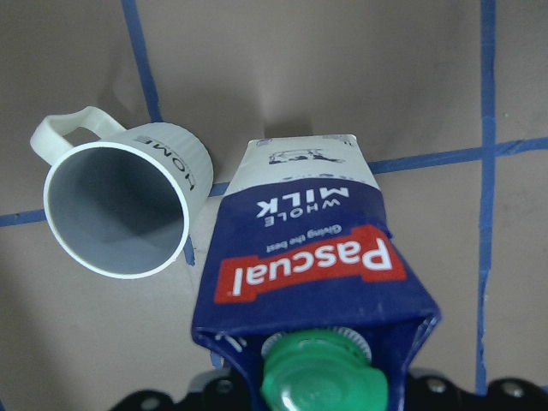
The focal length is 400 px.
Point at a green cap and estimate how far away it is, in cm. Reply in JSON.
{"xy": [318, 370], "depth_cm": 10.7}
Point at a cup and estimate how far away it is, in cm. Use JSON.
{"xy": [126, 193], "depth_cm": 31.1}
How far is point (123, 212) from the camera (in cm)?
29.4
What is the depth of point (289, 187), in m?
0.172
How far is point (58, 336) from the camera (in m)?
0.378
